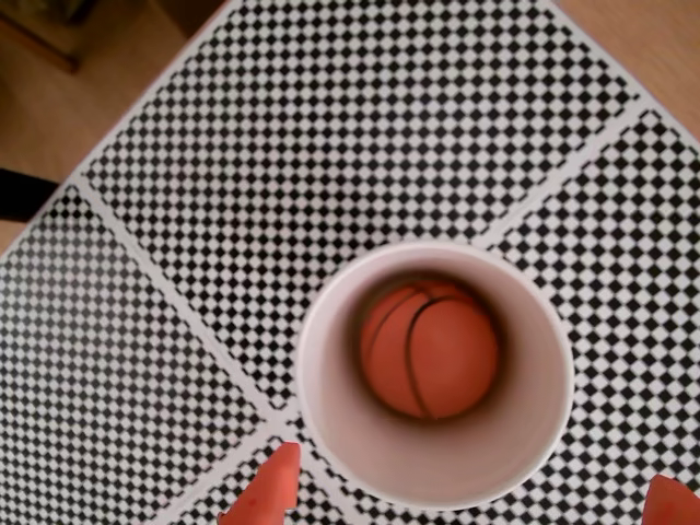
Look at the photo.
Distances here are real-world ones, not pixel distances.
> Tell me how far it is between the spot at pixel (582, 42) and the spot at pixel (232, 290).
roughly 0.233 m
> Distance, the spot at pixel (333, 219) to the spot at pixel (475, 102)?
approx 0.098 m
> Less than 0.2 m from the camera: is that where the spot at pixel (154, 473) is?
No
